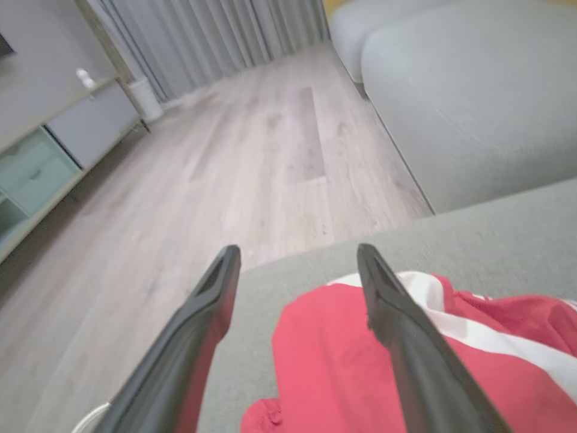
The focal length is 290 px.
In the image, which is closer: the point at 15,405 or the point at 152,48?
the point at 15,405

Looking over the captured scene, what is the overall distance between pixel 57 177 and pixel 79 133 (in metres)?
0.349

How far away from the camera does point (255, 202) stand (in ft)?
3.991

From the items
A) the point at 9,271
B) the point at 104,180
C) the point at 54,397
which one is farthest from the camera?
the point at 104,180

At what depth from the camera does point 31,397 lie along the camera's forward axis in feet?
2.756

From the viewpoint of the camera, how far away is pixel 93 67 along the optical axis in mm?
2596

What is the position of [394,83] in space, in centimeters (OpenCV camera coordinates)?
(31.5, -39.3, 87.4)

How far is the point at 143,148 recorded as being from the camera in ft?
7.628

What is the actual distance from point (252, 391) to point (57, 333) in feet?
3.676

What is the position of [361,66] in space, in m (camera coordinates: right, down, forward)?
(0.333, -0.681, 1.347)

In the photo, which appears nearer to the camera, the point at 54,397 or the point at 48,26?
the point at 54,397

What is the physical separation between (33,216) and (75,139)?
572 millimetres

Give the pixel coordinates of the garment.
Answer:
[333,361]

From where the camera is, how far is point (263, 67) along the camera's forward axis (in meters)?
3.083

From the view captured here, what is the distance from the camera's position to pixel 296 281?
33.5 centimetres

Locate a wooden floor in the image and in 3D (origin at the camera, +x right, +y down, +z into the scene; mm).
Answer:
(248, 150), at (-217, -362, 1637)

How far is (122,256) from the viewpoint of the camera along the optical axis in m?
1.247

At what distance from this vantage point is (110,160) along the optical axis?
2400 millimetres

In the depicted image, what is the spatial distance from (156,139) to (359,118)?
169.9 cm
